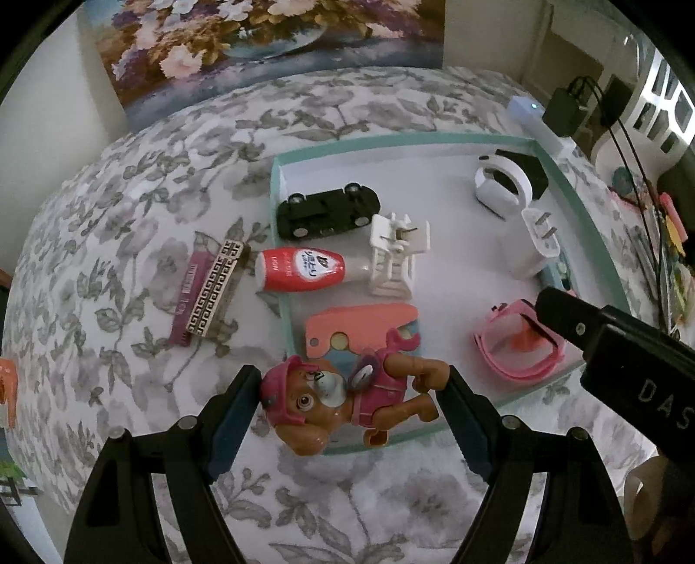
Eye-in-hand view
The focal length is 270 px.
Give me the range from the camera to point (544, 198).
roughly 214 millimetres
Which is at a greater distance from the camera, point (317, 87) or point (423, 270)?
point (317, 87)
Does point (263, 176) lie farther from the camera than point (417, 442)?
yes
